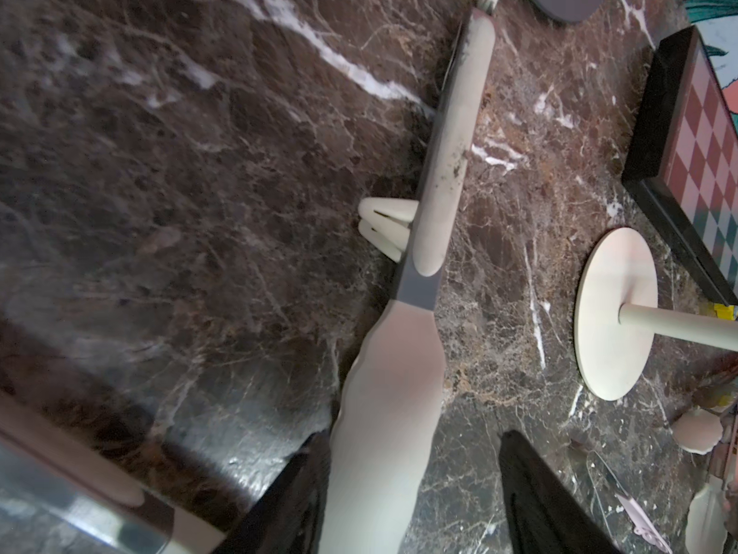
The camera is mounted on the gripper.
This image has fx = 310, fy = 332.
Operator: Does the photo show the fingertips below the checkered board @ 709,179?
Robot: Yes.
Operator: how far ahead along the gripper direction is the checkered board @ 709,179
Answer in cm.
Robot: 24.0 centimetres.
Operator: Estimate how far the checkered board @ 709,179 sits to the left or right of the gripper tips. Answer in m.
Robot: Right: 0.288 metres.
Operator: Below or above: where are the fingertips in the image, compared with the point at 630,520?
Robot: Above.
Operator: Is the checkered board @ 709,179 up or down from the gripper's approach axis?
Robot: Up.
